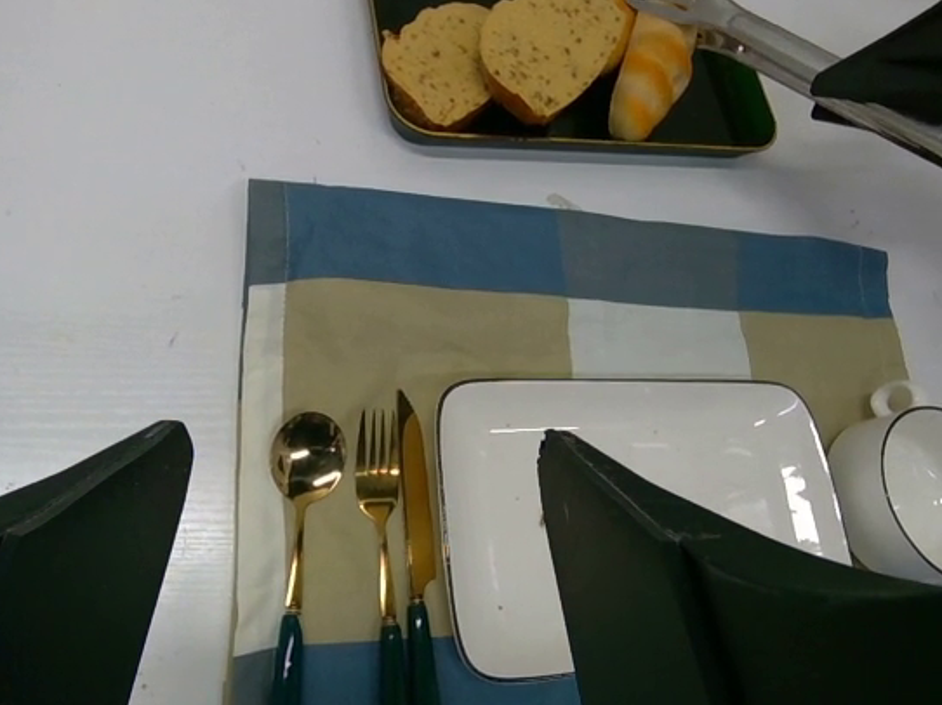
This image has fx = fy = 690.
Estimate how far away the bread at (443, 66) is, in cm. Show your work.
Physical size ≈ 6.4 cm
Endpoints: (385, 69), (479, 65)
Apparent size = √((479 - 385)² + (69 - 65)²) = 94 px
Distance from the camera = focal length × physical size / apparent size = 690 × 6.4 / 94 = 47.0 cm
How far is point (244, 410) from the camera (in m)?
0.36
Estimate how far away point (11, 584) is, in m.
0.08
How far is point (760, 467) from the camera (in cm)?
41.9
